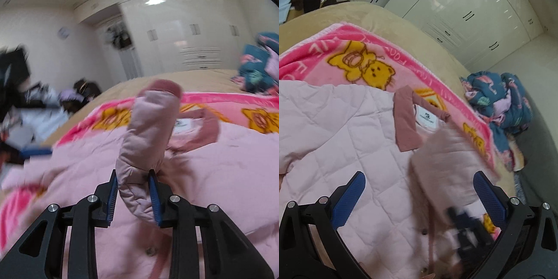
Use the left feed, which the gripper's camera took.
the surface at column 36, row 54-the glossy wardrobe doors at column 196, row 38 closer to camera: surface at column 36, row 54
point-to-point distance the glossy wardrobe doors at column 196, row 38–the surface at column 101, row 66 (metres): 2.20
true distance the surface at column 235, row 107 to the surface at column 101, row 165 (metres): 0.49
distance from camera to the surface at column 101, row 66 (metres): 2.73
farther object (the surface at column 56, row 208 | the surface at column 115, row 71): surface at column 115, row 71
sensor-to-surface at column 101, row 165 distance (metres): 0.29
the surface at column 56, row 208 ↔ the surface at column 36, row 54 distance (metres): 2.24
